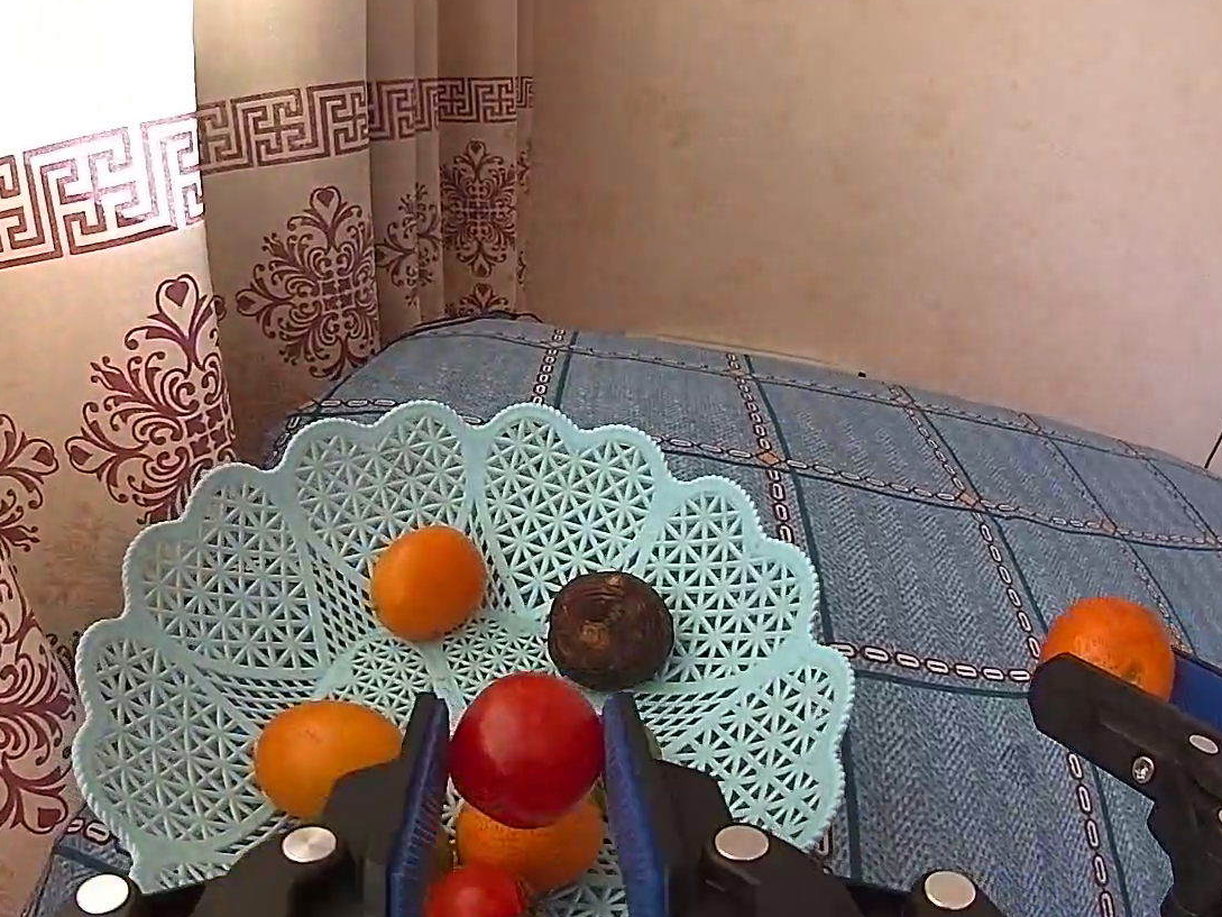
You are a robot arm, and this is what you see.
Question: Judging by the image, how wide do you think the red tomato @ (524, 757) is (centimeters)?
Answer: 2.6

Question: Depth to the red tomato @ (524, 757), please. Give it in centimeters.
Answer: 11.3

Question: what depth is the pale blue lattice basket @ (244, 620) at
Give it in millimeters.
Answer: 223

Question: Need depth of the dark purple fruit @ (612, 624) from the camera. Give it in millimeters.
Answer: 215

